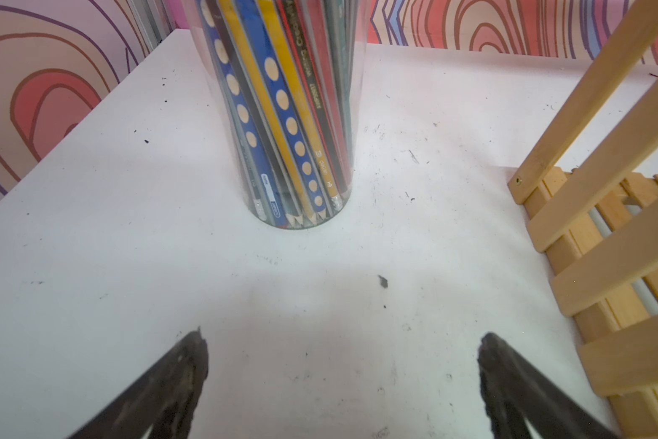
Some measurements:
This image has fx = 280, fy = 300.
Find the gripper displacement, left-right and up-down in the camera view, that aligns it with the shelves at (632,245). I need it in cm.
14 cm right, 0 cm up
How far ahead of your fingertips is the shelves at (632,245), counting only the way the gripper faces? I need it in cm.
roughly 5 cm
